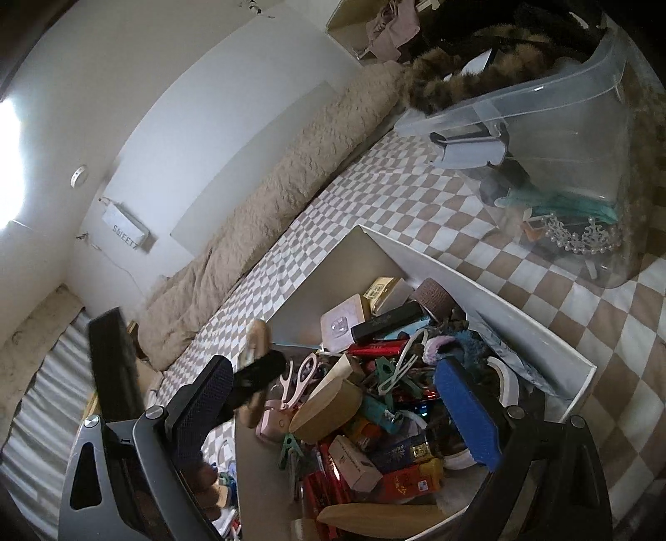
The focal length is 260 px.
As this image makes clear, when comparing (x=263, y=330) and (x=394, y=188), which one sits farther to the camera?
(x=394, y=188)

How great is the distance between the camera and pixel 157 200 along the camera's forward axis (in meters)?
1.048

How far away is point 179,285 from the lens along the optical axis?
1.077 metres

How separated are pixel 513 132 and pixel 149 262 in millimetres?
1564

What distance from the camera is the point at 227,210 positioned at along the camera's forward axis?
3.895 ft

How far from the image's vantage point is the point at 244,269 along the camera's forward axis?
1006 millimetres

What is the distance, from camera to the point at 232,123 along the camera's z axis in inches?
39.43

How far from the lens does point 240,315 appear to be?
78.3 cm

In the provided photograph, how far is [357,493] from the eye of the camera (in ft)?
0.500

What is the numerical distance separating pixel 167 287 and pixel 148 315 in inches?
7.03

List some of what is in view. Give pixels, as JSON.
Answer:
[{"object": "blown-out glare", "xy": [8, 153]}]

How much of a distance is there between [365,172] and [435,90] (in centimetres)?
68.5

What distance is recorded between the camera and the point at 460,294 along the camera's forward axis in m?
0.191

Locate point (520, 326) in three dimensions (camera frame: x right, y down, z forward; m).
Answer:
(0.102, 0.022, 0.115)

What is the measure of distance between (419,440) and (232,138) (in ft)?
4.395

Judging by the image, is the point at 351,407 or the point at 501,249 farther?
the point at 501,249

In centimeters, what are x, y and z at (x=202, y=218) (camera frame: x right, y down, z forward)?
(-68.4, -35.1, 116.3)

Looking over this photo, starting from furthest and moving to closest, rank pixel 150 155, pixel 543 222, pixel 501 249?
1. pixel 150 155
2. pixel 501 249
3. pixel 543 222
